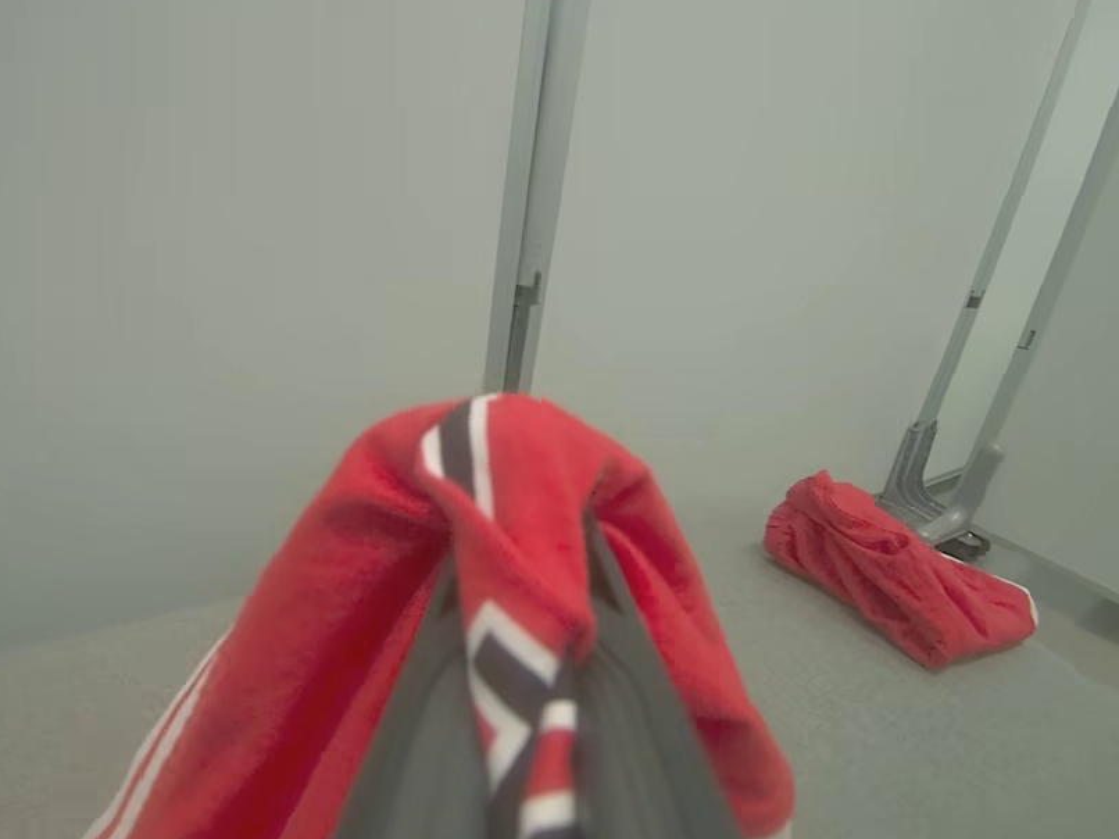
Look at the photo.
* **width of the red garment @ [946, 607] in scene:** 0.060 m
